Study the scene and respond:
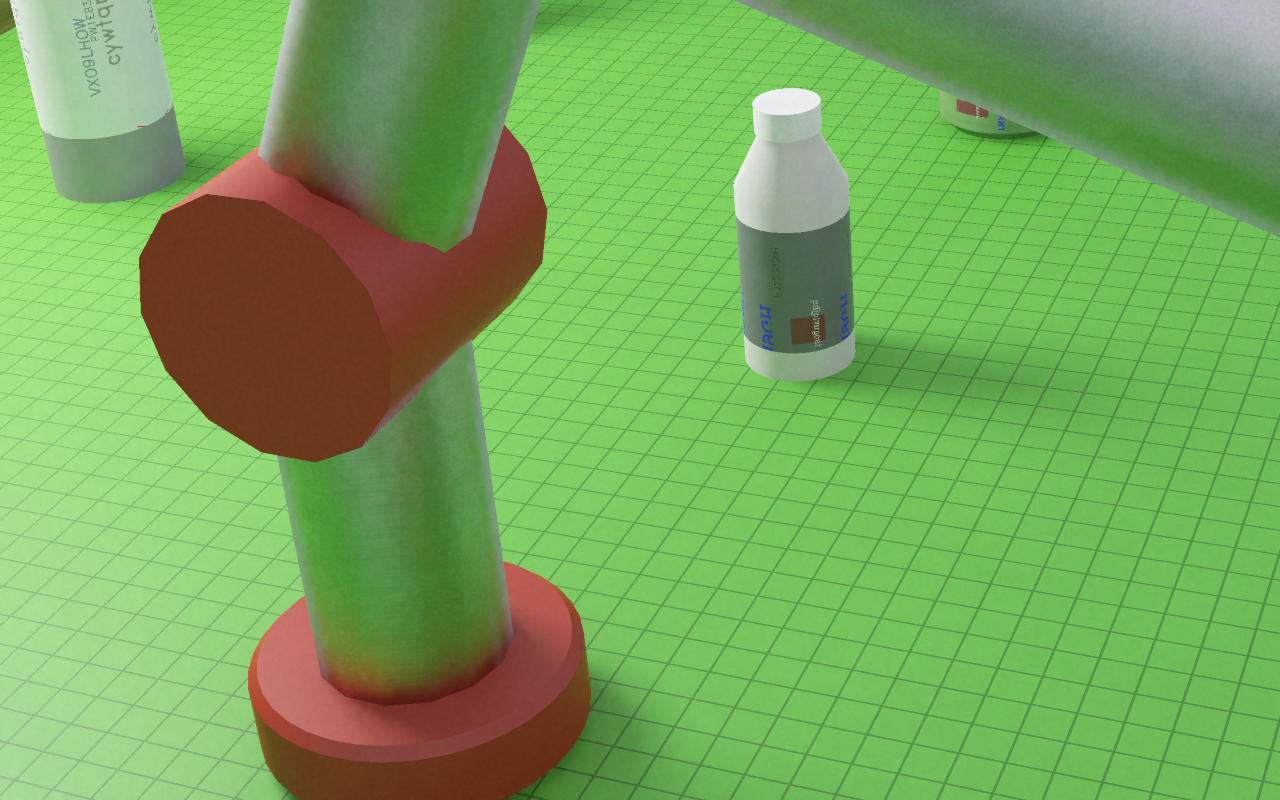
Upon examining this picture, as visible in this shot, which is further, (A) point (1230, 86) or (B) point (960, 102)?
(B) point (960, 102)

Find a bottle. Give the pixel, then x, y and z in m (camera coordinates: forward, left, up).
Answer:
(794, 243), at (0.966, -0.069, 0.070)

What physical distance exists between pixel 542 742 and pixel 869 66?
668 mm

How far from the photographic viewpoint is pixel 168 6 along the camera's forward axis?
5.007 ft

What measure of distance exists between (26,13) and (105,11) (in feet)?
0.144

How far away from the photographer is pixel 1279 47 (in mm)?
482

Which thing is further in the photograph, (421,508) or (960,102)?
(960,102)

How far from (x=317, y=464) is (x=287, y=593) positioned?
18.6 cm

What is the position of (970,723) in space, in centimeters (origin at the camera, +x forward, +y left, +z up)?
(78.1, -11.9, -11.6)

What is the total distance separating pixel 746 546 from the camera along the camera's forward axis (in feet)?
2.920

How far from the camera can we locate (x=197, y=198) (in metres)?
0.659

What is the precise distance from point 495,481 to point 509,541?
4.8 centimetres

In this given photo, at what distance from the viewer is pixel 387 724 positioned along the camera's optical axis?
75.3 cm

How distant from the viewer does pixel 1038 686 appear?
2.612 feet

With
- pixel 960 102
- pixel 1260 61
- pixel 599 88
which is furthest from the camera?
pixel 599 88

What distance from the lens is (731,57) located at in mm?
1354

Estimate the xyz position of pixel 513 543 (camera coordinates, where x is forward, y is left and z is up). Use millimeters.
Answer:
(906, 53, -60)

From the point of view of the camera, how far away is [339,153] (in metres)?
0.646
